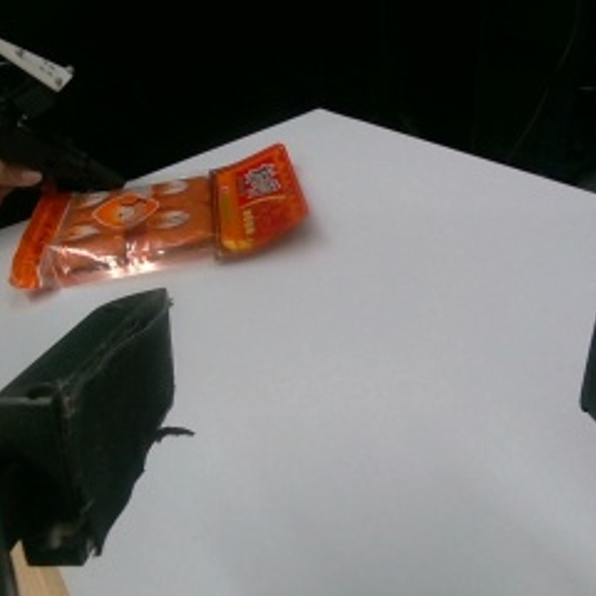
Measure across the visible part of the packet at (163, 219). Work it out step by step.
Actual span ~ 25.9 cm
Endpoints: (16, 248), (301, 192)
Apparent span = sqrt((301 - 16)**2 + (248 - 192)**2) = 290 px
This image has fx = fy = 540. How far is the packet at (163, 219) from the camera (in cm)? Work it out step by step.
Depth = focal length * actual span / apparent span = 540 * 25.9 / 290 = 48.2 cm
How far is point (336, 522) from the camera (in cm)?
26.7
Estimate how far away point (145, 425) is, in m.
0.09
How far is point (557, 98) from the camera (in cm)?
151.4
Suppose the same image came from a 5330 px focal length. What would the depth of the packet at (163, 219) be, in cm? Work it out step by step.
Depth = focal length * actual span / apparent span = 5330 * 25.9 / 290 = 476.0 cm
